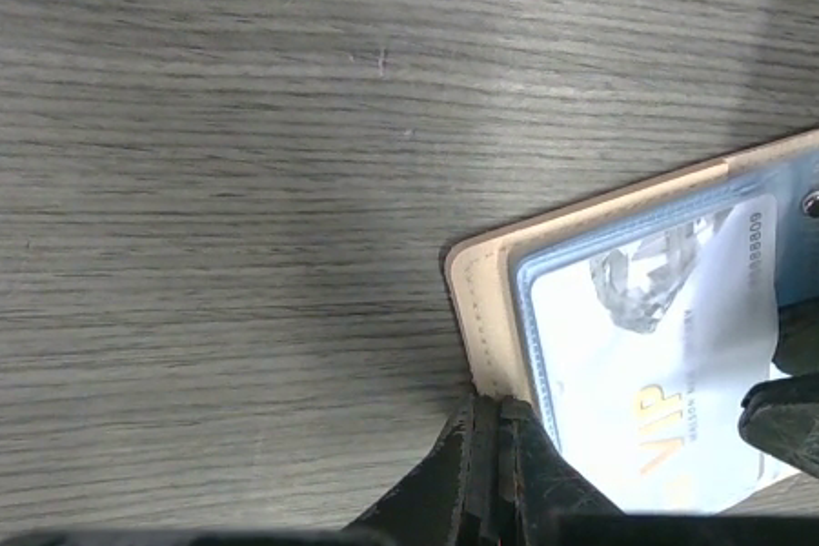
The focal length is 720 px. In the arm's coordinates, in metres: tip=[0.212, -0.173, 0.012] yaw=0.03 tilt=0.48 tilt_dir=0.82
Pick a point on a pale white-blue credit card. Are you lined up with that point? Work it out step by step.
Pale white-blue credit card: at (656, 375)
Where the gripper would land: (490, 401)
Gap right in the image ≈ 0.035 m
Gap up in the image ≈ 0.003 m
Image right, in the arm's axes = (cos(yaw), sin(yaw)) = (cos(0.03), sin(0.03)) = (1.000, 0.030)
Image up, in the arm's axes = (-sin(yaw), cos(yaw)) = (-0.030, 1.000)
Move = gap right * image right + gap up * image up = 0.035 * (1.000, 0.030) + 0.003 * (-0.030, 1.000) = (0.035, 0.004) m
Goal = tip + move = (0.212, -0.173) + (0.035, 0.004) = (0.247, -0.169) m
Distance to move = sqrt(0.035^2 + 0.004^2) = 0.035 m
Lined up (within 0.02 m)? 0.035 >= 0.02, so no
